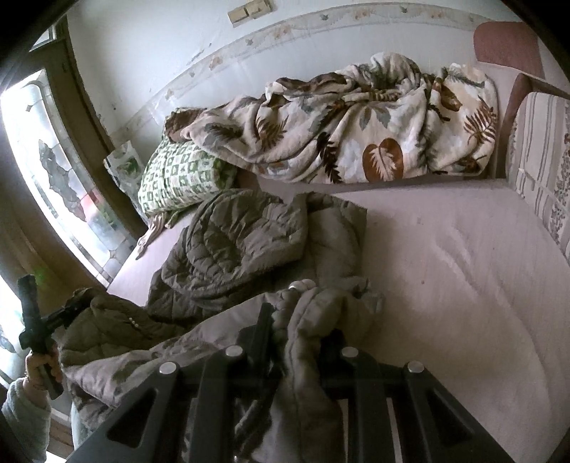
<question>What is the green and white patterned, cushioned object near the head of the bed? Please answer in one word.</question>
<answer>Pillow</answer>
<question>Order the leaf-print blanket at <356, 117> and the surface at <137, 97> by distance to the camera: which is closest?</question>
<answer>the leaf-print blanket at <356, 117></answer>
<question>So is the surface at <247, 223> further from the camera than 21 centimeters, would you say?</question>
<answer>yes</answer>
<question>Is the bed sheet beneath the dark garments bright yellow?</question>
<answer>No, the bed sheet is a pale pinkish-mauve colour.</answer>
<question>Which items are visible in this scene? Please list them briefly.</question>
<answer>Bed, leaf-print blanket, green patterned pillow, dark garments, wall outlet, hand holding a device, black gripper</answer>
<question>Pick the nearer of the surface at <404, 384> and the surface at <176, 307>.</question>
<answer>the surface at <404, 384></answer>
